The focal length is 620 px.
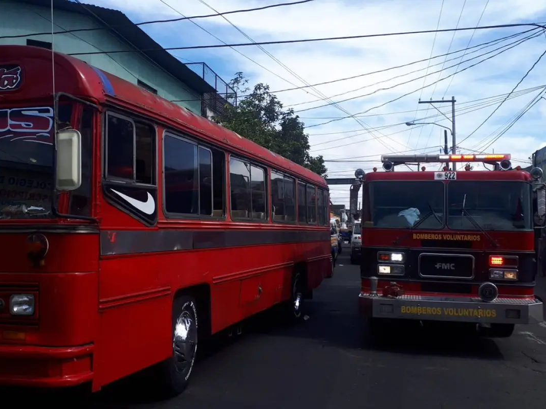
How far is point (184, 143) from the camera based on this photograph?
680 centimetres

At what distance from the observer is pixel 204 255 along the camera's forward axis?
7.12 m

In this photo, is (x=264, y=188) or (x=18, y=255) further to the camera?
(x=264, y=188)

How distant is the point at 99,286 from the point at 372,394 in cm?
345

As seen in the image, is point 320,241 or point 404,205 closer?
point 404,205

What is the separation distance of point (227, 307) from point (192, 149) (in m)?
2.16

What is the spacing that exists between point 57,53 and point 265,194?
5368 mm

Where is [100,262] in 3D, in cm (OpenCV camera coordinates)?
(-139, 46, 493)

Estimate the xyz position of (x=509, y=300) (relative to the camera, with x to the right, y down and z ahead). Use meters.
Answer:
(3.34, 1.35, 8.74)

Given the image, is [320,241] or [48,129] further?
[320,241]

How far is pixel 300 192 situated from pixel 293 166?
0.69 metres

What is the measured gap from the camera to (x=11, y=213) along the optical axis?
4818 mm

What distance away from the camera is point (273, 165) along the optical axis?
34.5ft

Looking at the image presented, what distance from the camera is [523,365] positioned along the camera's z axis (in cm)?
850

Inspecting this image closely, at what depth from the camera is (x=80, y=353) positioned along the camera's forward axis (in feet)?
15.3

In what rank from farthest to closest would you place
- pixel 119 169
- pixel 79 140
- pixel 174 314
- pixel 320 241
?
pixel 320 241
pixel 174 314
pixel 119 169
pixel 79 140

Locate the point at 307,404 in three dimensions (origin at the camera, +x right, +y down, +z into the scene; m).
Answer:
(0.36, 2.07, 6.36)

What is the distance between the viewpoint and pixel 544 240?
884 inches

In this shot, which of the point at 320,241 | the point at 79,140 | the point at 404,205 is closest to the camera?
the point at 79,140

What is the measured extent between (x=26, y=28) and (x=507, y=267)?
510 inches

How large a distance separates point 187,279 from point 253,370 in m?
1.88

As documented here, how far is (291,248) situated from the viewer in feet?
37.1

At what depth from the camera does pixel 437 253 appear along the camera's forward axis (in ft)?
29.9
